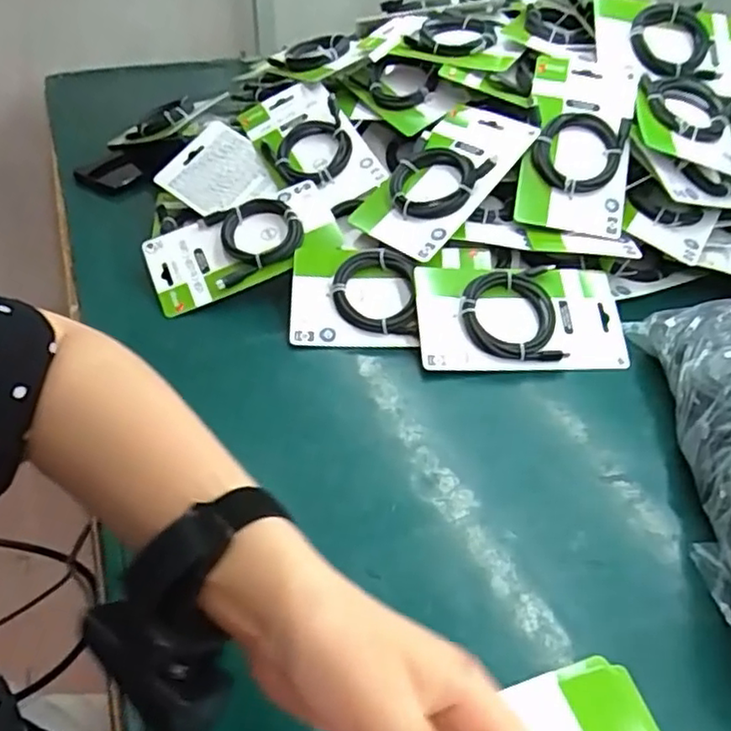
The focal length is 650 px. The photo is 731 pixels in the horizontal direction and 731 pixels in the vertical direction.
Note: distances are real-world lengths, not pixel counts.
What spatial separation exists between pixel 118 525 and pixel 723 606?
1.135 ft

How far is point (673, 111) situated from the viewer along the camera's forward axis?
0.642m

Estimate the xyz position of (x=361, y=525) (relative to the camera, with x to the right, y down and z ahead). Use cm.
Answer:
(-0.2, 10.4, 42.5)

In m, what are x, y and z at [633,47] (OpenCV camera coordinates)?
(0.267, -0.317, 0.652)

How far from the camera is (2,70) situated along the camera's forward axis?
114.0 cm

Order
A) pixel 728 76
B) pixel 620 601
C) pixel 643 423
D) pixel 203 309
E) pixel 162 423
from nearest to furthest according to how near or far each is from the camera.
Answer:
pixel 162 423
pixel 620 601
pixel 643 423
pixel 203 309
pixel 728 76

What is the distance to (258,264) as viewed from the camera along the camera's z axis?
59.8cm

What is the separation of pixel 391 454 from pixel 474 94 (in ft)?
1.393

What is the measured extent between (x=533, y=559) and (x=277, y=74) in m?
0.608

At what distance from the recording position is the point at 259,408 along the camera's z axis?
50.5 centimetres

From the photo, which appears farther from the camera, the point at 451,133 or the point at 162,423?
the point at 451,133

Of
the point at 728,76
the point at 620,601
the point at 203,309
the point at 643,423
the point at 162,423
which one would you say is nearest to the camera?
the point at 162,423

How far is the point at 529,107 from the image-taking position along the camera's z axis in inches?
25.95

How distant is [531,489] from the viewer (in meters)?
0.452

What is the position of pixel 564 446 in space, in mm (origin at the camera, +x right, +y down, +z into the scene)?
(147, 60, 484)

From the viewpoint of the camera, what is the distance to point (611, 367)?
0.562m

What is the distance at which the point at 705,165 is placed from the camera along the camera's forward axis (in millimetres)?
627

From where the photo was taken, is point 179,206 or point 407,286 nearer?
point 407,286

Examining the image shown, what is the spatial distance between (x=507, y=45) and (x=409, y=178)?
19.4 centimetres

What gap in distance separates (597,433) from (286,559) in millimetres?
326

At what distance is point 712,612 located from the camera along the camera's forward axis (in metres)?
0.388

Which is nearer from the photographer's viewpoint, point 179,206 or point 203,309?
point 203,309

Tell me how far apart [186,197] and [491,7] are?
1.451 ft
